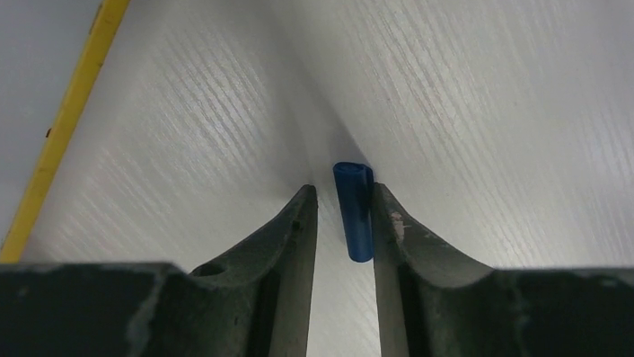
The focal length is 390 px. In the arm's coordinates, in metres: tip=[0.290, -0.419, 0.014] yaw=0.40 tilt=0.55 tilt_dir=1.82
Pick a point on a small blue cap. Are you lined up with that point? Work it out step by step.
Small blue cap: pixel (356, 217)
Spot straight below the gripper: (343, 190)
Offset right in the picture ≈ 0.005 m
Offset up in the picture ≈ -0.010 m
Picture right, in the arm's axes = (cos(yaw), sin(yaw)) = (cos(0.40), sin(0.40)) = (0.921, 0.389)
Picture up, in the arm's axes = (-sin(yaw), cos(yaw)) = (-0.389, 0.921)
Move = offset right × picture right + offset up × picture up = 0.005 × (0.921, 0.389) + (-0.010) × (-0.389, 0.921) = (0.008, -0.007) m
Goal = tip + move = (0.290, -0.419) + (0.008, -0.007) = (0.298, -0.426) m
Length of the move = √(0.008² + (-0.007)²) = 0.011 m
Lined up (within 0.02 m)? 0.011 < 0.02, so yes
